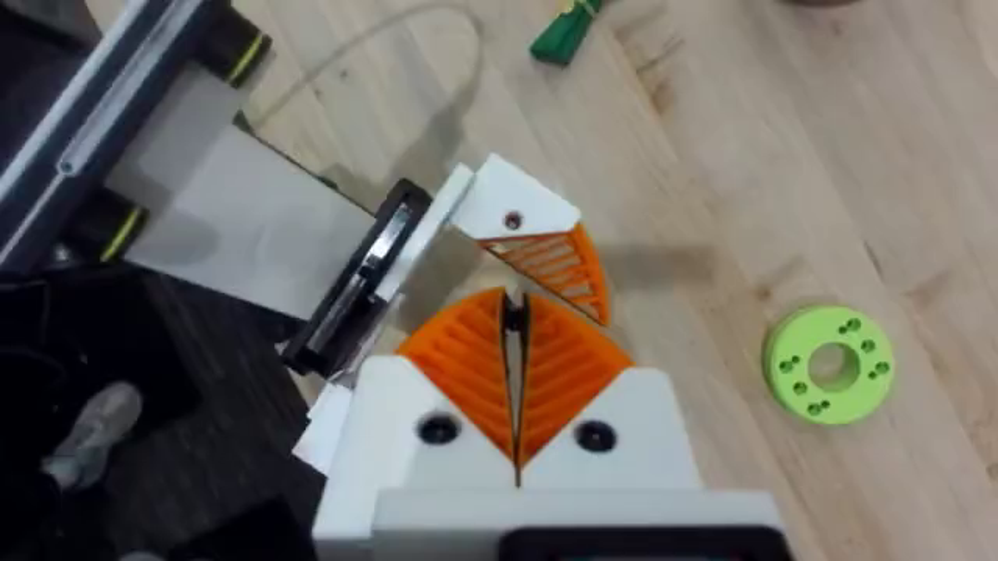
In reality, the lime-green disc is 90 millimeters wide.
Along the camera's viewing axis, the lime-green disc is 425 millimeters out.
